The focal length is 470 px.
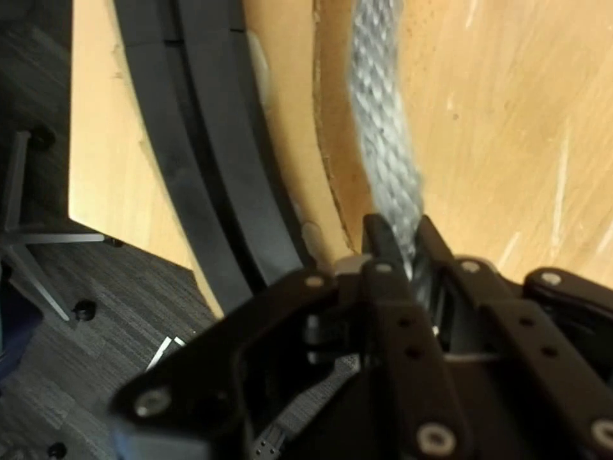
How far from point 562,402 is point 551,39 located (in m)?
0.255

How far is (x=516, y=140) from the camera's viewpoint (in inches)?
11.17

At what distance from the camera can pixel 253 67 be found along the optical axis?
28.0 cm

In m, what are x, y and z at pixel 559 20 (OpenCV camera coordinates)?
(0.142, -0.118, 0.260)

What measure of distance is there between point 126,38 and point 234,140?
8.5 cm

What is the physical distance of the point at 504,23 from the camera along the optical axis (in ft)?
0.883

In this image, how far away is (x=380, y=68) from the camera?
15.8 cm

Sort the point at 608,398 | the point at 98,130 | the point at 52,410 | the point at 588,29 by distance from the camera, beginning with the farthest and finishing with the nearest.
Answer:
the point at 52,410 → the point at 98,130 → the point at 588,29 → the point at 608,398

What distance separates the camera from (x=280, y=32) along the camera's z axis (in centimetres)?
27.7

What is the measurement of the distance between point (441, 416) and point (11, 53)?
192.6 cm

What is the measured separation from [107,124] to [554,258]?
1.112 feet

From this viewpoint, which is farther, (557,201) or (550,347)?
(557,201)

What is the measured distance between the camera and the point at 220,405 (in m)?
0.085

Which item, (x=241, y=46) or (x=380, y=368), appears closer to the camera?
(x=380, y=368)

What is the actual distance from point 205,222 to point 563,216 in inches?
8.77

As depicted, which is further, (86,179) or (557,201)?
(86,179)

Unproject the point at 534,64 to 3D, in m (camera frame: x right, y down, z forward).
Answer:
(0.133, -0.096, 0.269)

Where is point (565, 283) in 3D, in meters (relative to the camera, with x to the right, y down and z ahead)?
(0.065, 0.014, 0.116)

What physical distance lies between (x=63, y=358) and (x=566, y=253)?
7.159ft

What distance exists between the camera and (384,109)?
16.1cm

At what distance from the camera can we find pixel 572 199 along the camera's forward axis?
0.282 metres

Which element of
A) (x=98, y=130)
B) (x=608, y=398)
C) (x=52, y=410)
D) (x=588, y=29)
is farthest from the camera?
(x=52, y=410)

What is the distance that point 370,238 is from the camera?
0.490 feet
